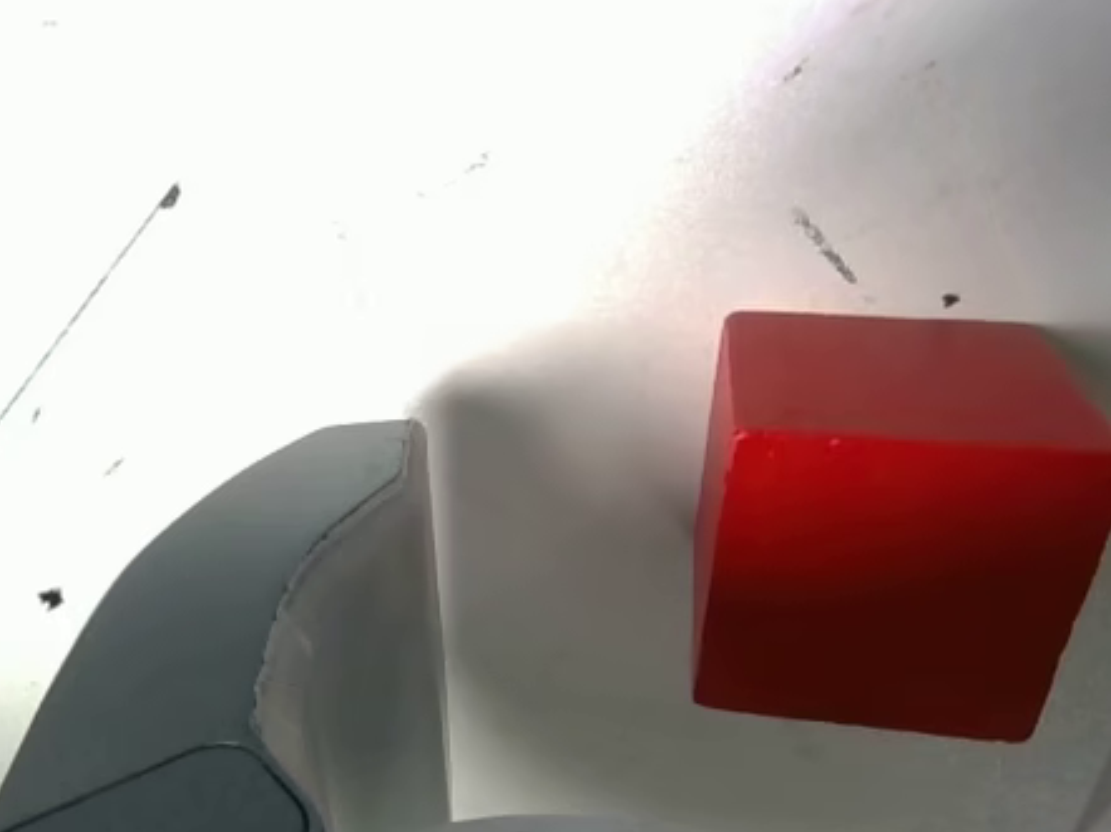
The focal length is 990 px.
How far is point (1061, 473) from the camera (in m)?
0.100
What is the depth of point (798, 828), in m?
0.184
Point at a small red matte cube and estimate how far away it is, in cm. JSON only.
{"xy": [901, 521], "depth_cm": 10.6}
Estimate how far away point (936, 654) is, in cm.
11.2
